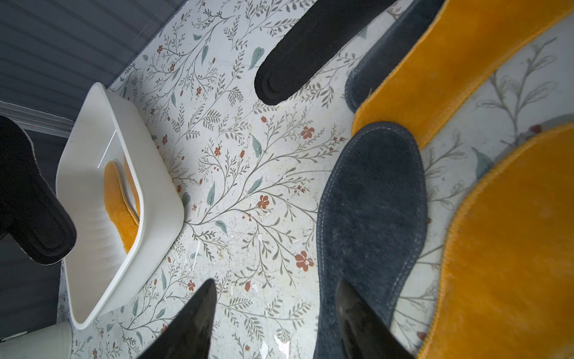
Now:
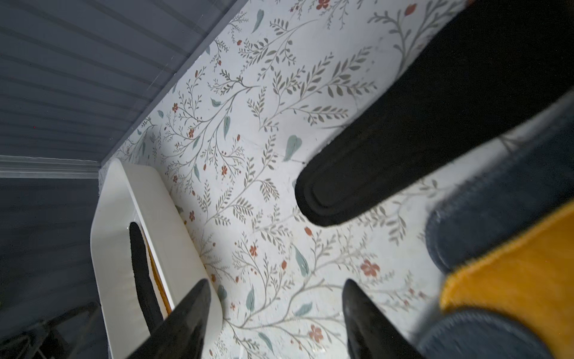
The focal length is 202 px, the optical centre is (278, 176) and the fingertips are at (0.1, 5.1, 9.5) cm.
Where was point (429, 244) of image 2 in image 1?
[347, 96]
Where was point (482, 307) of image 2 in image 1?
[375, 121]
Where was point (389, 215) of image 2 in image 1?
[323, 88]
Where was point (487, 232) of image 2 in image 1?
[380, 73]
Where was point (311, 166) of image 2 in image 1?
[267, 62]
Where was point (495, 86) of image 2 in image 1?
out of view
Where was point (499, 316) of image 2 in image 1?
[384, 122]
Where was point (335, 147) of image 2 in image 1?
[286, 43]
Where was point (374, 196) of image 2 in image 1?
[311, 71]
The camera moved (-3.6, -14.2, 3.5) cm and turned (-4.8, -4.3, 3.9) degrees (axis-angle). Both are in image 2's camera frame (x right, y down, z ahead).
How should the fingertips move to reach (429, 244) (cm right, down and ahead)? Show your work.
Same point in image 1: (347, 96)
Lens distortion: small
Corrected for the turn = (347, 96) rotated by (4.8, 4.3, -3.9) degrees = (361, 68)
Parallax in y = 68 − 244 = -176 px
Pixels from centre = 68 − 176 = -108 px
Depth = (focal length × move down − pixels from centre × move ahead) / parallax = (202 × (-14.2) − (-108) × 3.5) / (-176) = (-2868.4 − (-378)) / (-176) = -2490.4 / (-176) = 14.2 cm
Right of the camera ≈ 10.7 cm
Down from the camera ≈ 4.5 cm
Offset = (right, down, depth) − fingertips = (10.7, 4.5, 14.2) − (0.1, 5.1, 9.5) = (10.6, -0.6, 4.7) cm
Is that point where the fingertips would close? no
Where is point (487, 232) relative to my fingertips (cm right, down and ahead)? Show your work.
Same point in image 1: (380, 73)
Lens distortion: small
Corrected for the turn = (380, 73) rotated by (4.8, 4.3, -3.9) degrees = (397, 38)
Parallax in y = 38 − 232 = -194 px
Pixels from centre = 38 − 176 = -138 px
Depth = (focal length × move down − pixels from centre × move ahead) / parallax = (202 × (-14.2) − (-138) × 3.5) / (-194) = (-2868.4 − (-483)) / (-194) = -2385.4 / (-194) = 12.3 cm
Right of the camera ≈ 12.8 cm
Down from the camera ≈ 3.2 cm
Offset = (right, down, depth) − fingertips = (12.8, 3.2, 12.3) − (0.1, 5.1, 9.5) = (12.7, -1.9, 2.8) cm
Is that point where the fingertips would close? no
